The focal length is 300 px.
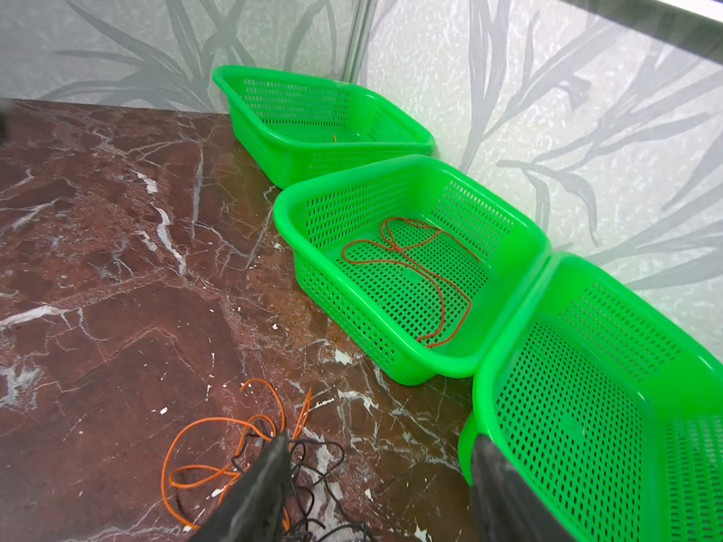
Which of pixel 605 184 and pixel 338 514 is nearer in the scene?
pixel 338 514

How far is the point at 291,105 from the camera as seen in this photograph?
63.6 cm

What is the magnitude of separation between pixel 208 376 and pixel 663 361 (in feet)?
1.838

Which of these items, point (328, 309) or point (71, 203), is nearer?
point (328, 309)

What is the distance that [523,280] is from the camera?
0.354m

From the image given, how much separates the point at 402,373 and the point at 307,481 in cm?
11.8

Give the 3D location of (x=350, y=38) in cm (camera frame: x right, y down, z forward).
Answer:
(-2.4, -52.2, 73.7)

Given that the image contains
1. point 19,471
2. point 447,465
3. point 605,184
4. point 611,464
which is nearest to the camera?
point 19,471

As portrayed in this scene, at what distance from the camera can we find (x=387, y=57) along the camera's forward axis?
70.0 centimetres

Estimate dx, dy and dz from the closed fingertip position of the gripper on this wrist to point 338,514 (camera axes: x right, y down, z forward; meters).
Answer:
(-0.021, 0.125, 0.141)

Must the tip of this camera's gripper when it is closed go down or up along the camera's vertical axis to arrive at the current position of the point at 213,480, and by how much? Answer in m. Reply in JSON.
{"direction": "down", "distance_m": 0.093}

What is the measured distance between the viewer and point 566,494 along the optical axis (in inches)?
11.34

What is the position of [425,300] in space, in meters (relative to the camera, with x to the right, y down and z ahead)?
(0.090, 0.039, 0.421)

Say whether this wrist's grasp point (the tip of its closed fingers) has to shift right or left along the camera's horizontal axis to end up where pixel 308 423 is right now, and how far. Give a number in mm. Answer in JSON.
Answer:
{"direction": "left", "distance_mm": 50}

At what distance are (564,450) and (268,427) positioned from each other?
30.7cm

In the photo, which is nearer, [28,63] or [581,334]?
[581,334]

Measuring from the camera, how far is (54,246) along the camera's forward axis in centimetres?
32.4

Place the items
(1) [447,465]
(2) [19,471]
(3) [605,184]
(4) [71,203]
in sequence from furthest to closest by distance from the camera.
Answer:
(3) [605,184] → (4) [71,203] → (1) [447,465] → (2) [19,471]

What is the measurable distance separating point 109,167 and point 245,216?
182 mm

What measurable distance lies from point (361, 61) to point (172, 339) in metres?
0.742

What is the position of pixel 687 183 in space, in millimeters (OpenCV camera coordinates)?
(426, -107, 377)

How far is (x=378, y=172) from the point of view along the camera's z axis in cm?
44.0

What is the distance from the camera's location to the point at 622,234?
0.439 metres

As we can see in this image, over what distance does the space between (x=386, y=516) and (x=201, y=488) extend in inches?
5.57

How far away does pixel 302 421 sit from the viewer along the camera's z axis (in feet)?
0.902

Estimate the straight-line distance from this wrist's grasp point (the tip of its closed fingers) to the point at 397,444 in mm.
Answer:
216

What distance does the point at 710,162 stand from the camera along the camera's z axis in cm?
35.8
